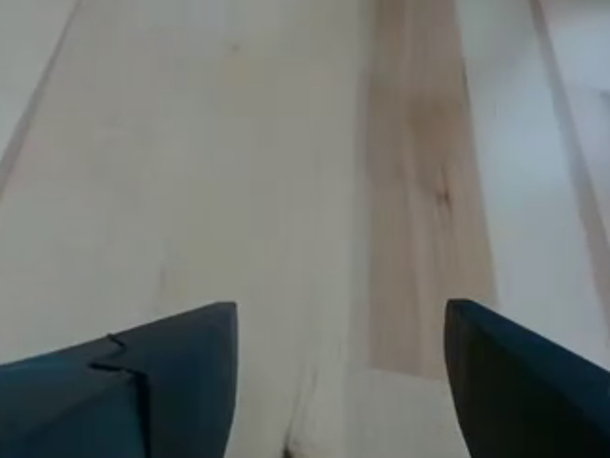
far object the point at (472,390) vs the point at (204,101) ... The point at (204,101).
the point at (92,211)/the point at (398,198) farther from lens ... The point at (398,198).
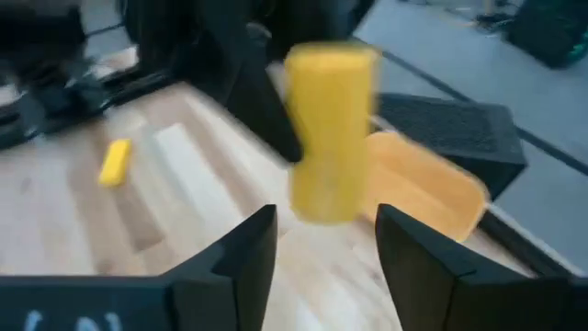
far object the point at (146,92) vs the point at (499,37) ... The point at (499,37).
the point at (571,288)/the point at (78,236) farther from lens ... The point at (78,236).
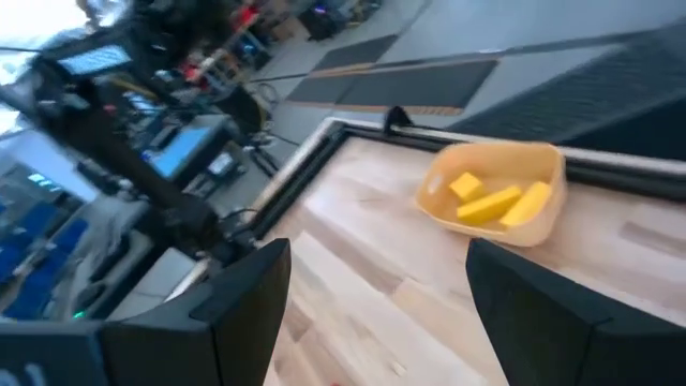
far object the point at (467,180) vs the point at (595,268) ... The point at (467,180).
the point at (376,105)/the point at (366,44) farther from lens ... The point at (366,44).
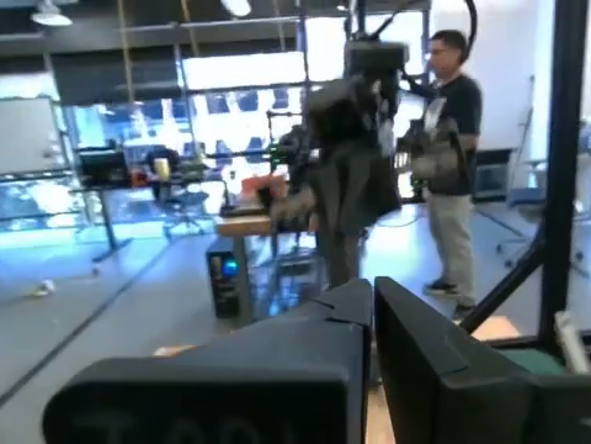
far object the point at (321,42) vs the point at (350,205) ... The point at (321,42).
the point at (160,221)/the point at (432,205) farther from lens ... The point at (160,221).
